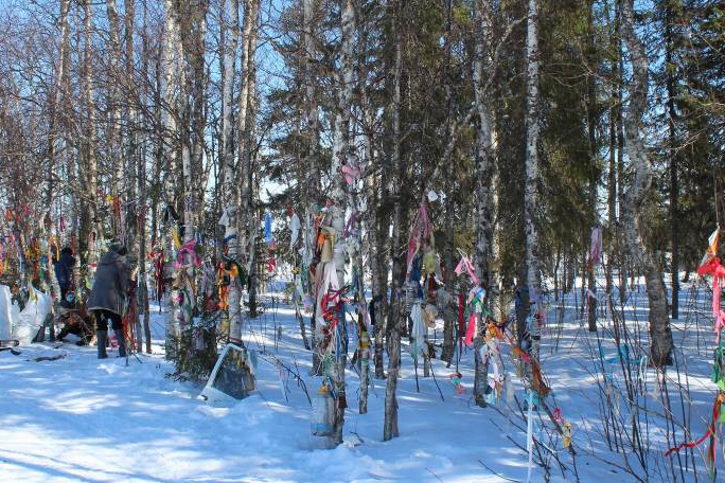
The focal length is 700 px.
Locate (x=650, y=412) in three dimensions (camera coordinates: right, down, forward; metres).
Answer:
(3.01, 1.79, 7.49)

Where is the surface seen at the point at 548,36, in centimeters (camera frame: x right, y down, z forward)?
(333, -368, 1252)

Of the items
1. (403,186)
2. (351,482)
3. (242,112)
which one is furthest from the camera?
(242,112)

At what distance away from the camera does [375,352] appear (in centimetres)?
1036

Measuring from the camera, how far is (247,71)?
8.91m

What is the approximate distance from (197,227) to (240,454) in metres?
3.81

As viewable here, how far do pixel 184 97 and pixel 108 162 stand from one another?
3.41 m

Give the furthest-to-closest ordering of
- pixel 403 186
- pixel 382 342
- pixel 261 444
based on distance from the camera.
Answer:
pixel 382 342 > pixel 403 186 > pixel 261 444

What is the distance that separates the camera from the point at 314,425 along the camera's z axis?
20.2 ft

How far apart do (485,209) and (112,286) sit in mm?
5302

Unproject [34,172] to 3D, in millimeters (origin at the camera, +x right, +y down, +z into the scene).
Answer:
(-6242, -1320, 13039)

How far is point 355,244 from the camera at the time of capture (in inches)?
245

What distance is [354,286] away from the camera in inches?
246

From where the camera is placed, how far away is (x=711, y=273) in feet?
14.7

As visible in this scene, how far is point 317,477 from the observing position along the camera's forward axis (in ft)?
17.3

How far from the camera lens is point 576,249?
1506cm

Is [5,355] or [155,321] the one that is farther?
[155,321]

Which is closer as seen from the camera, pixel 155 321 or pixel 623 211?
pixel 623 211

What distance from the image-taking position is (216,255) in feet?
28.2

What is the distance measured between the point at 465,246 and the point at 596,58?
440 cm

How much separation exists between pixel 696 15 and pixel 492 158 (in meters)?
3.09

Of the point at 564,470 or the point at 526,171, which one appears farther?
the point at 526,171

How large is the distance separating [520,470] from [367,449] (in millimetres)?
1339
